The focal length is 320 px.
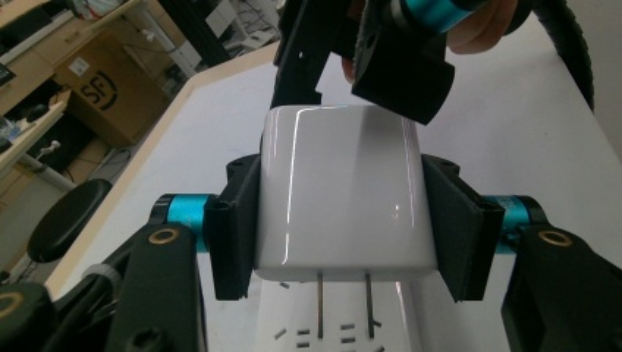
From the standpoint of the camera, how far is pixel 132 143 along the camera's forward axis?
242.2 cm

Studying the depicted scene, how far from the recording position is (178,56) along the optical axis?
2138 millimetres

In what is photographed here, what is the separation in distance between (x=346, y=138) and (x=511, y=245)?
1.98 inches

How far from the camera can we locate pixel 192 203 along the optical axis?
80 mm

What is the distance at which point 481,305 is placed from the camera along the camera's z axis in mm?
169

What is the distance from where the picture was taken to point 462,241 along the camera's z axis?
0.073m

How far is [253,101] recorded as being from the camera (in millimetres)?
442

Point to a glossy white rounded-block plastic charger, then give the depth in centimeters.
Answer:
[341,191], 8.9 centimeters

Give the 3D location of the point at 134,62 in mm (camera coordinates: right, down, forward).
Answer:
(-1374, -884, 2455)

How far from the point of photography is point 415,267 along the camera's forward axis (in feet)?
0.269

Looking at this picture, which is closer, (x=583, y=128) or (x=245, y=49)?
(x=583, y=128)

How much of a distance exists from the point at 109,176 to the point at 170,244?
249.5 cm

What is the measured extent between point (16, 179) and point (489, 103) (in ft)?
6.525

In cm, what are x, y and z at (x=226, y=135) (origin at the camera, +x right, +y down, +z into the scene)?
(-10.9, -5.2, 41.2)

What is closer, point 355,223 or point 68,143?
point 355,223

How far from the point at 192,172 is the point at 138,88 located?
2.501 meters

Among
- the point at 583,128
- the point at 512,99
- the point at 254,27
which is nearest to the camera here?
the point at 583,128

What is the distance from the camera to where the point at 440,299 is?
18.0 centimetres
